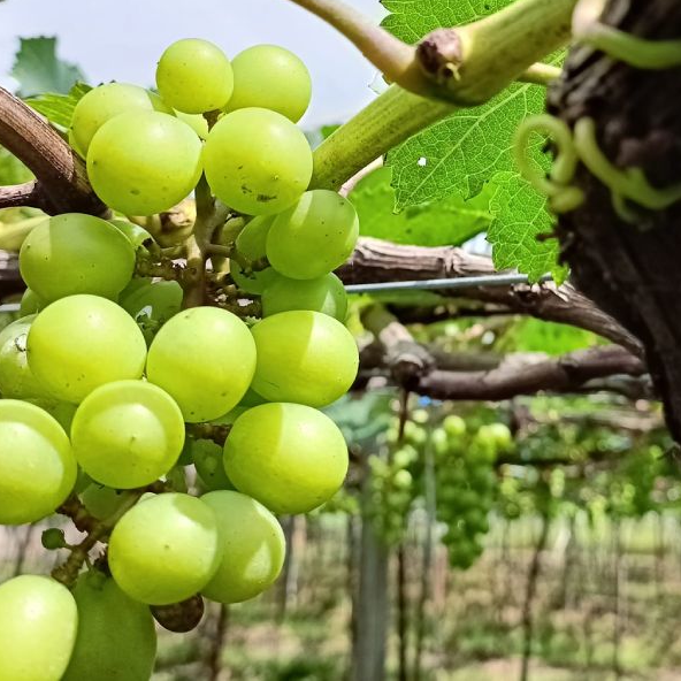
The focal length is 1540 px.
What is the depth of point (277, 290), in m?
0.275
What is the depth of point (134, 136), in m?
0.257
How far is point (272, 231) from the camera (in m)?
0.269
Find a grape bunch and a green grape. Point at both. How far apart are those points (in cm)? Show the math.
Grape bunch: at (451, 480), depth ≈ 121.1 cm
Green grape: at (6, 463), depth ≈ 24.6 cm
Offset across the image ≈ 20.5 cm
Depth offset = 121.1 - 24.6 = 96.5 cm
Distance = √(offset across the image² + depth offset²) = √(20.5² + 96.5²) = 98.7 cm
